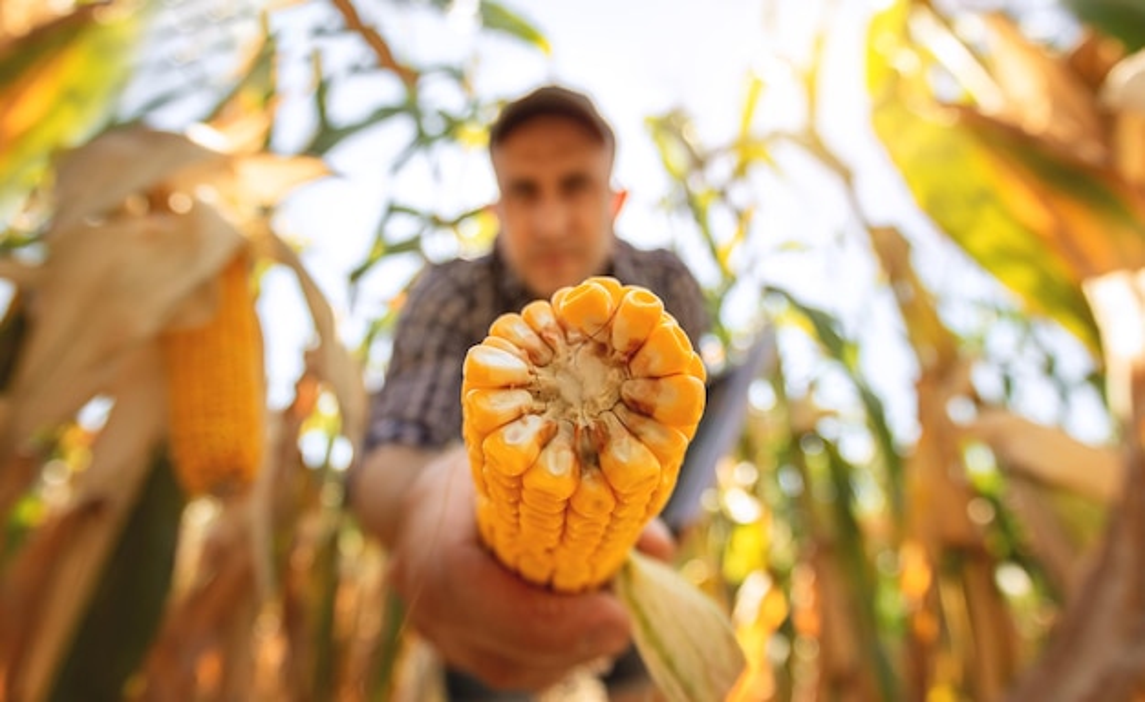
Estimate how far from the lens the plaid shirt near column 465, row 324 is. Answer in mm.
Estimated at 1411 mm.
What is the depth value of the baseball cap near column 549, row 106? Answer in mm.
The camera is 1445 mm from the baseball cap near column 549, row 106.
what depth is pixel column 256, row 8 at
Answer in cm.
Maybe 192.5 cm.
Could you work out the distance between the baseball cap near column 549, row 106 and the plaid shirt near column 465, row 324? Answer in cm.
That's roughly 32.5 cm.
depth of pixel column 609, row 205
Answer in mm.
It's about 1375 mm away.
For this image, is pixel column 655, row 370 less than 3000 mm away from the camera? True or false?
True.
